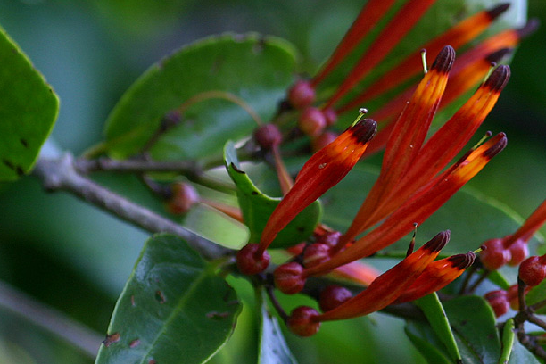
Between pixel x=310, y=91 and pixel x=532, y=318, the more distant from the lens is pixel x=310, y=91.
Comparing pixel x=198, y=74 and pixel x=210, y=326, the smaller distance from the camera belongs to pixel x=210, y=326.
Along the camera's viewing axis, the thin twig seen at x=114, y=202 is 23.2cm out.
